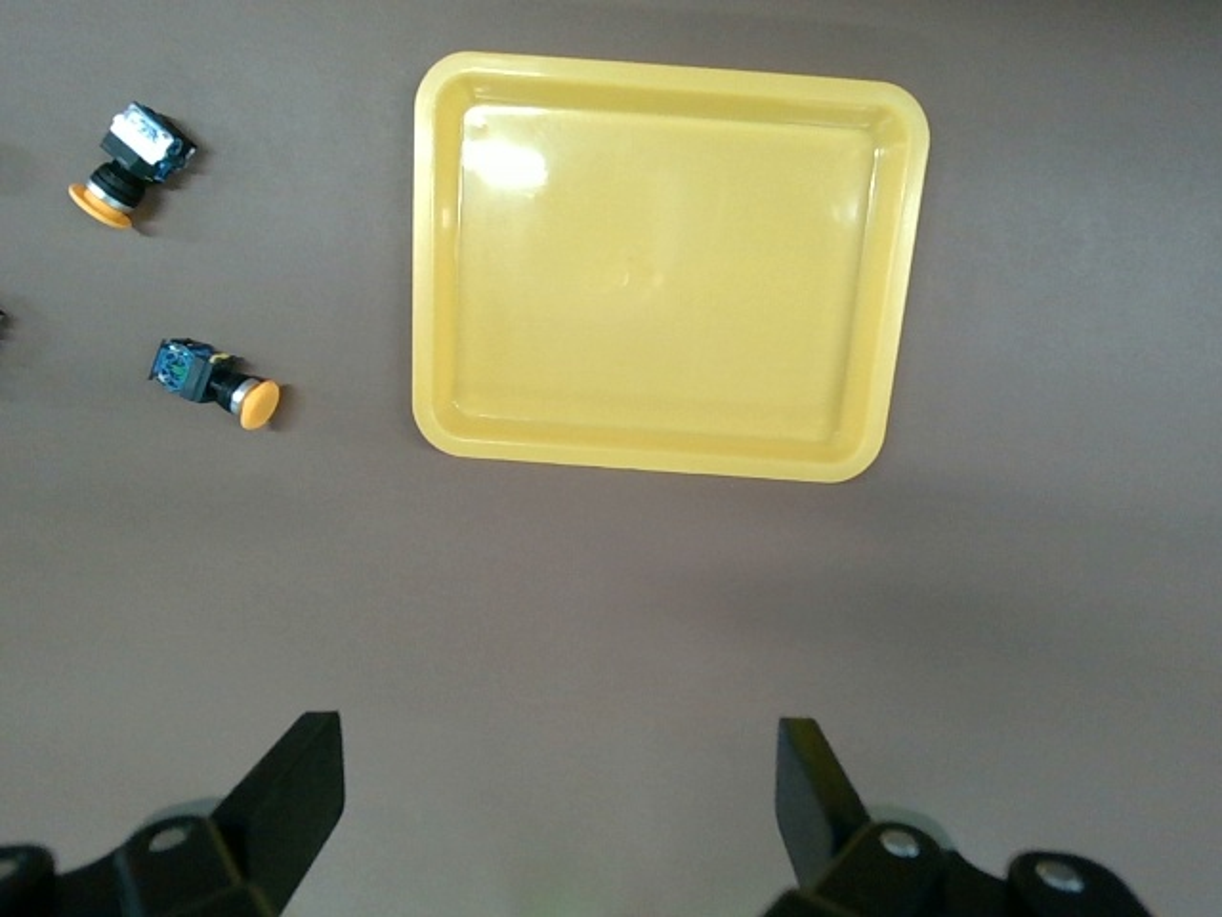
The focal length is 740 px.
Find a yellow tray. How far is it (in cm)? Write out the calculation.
Position in the image: (663, 253)
Endpoints: (415, 250), (905, 285)
Apparent span = √((905 − 415)² + (285 − 250)²) = 491 px
Physical span ≈ 33.4 cm
Depth = focal length × physical span / apparent span = 740 × 33.4 / 491 = 50.3 cm
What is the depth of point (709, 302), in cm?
52.6
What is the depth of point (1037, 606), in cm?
57.5
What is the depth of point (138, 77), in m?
0.501
